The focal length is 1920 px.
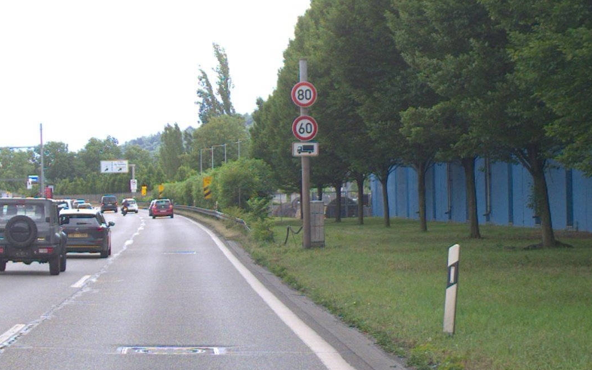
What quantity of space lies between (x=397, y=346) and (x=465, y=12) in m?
15.3

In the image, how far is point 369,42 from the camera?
165 feet

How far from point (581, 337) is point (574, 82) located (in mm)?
8300

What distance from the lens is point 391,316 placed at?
2527 cm

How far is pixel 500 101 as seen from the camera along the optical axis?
39120 mm

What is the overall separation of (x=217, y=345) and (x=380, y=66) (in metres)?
29.2

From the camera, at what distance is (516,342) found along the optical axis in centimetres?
1998

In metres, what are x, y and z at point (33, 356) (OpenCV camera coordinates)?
(-2.64, 1.72, 19.17)

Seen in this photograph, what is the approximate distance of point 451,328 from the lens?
877 inches

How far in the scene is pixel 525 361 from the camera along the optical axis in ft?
58.6

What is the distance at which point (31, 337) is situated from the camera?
72.6 feet

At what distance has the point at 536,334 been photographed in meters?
20.5

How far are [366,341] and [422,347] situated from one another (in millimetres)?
1966

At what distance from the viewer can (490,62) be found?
36.4m

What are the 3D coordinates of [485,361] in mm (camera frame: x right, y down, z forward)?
(1763, 1632, 17930)

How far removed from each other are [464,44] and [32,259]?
1086 centimetres

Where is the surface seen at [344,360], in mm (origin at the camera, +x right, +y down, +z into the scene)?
(488, 1750, 19217)
